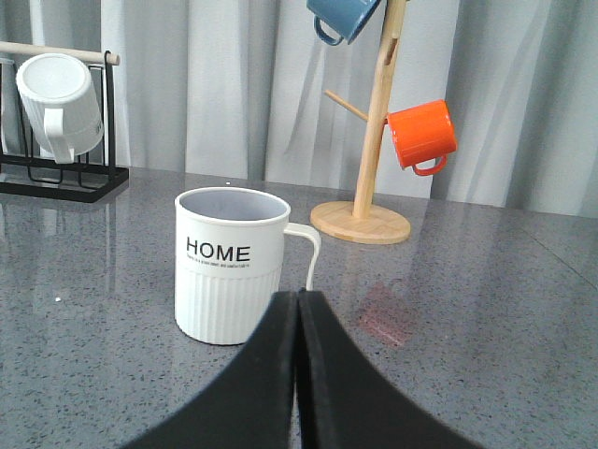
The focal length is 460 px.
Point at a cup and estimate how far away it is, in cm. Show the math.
Location: (54, 84)
Edges: (28, 117), (95, 96)
Size in the image = √((95 − 28)² + (117 − 96)²) = 70 px
Real size ≈ 7.8 cm
Distance = focal length × real size ÷ size in the image = 460 × 7.8 ÷ 70 = 51.3 cm
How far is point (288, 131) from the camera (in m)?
0.743
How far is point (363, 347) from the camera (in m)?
0.348
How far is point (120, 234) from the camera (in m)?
0.496
